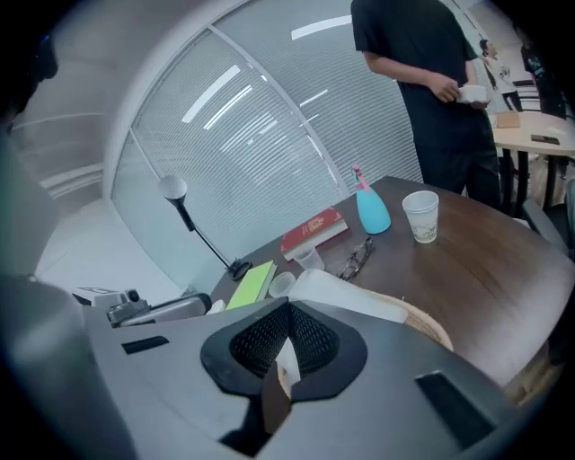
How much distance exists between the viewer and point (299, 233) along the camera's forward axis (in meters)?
0.554

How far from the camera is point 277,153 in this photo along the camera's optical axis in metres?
0.716

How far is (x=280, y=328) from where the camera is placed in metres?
0.094

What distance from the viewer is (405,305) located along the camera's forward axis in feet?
0.355

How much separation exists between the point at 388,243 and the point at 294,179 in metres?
0.623

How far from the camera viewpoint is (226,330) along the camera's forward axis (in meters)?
0.059

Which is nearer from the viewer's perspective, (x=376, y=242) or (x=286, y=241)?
(x=376, y=242)

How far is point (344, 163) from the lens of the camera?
69.5 centimetres

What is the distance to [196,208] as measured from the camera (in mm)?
918

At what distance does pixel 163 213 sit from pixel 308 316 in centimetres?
146.7

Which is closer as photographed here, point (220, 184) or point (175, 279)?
point (220, 184)

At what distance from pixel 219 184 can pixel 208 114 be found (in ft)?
1.542

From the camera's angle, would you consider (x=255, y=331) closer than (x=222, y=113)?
Yes

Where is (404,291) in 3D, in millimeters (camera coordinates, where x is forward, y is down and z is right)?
(184, 105, 203)

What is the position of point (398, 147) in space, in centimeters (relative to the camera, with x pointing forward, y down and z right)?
(60.1, -49.8, 65.1)

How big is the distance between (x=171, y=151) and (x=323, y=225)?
3.864ft

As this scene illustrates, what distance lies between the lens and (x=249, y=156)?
0.734 metres
